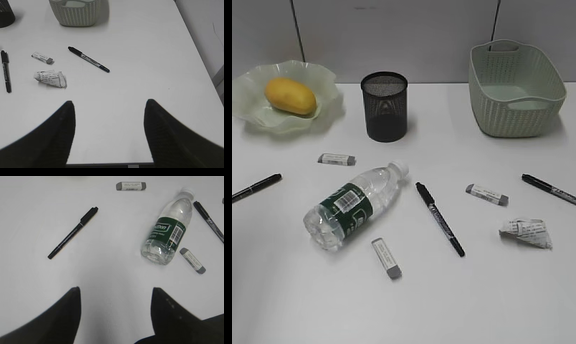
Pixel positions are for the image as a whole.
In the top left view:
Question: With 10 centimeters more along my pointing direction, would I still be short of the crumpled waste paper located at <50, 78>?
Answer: Yes

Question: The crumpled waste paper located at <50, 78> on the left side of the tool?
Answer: Yes

